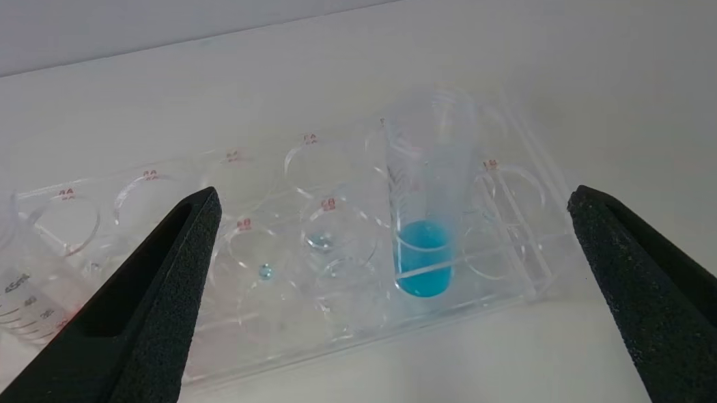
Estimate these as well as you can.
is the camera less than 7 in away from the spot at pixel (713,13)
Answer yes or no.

no

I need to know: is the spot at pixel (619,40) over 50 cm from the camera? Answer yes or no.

no

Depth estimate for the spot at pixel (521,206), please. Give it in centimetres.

27.0 cm

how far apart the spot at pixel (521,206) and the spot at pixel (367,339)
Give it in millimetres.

124 mm

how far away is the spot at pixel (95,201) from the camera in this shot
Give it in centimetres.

27.7 cm

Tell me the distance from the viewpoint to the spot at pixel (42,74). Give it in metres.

0.332 m

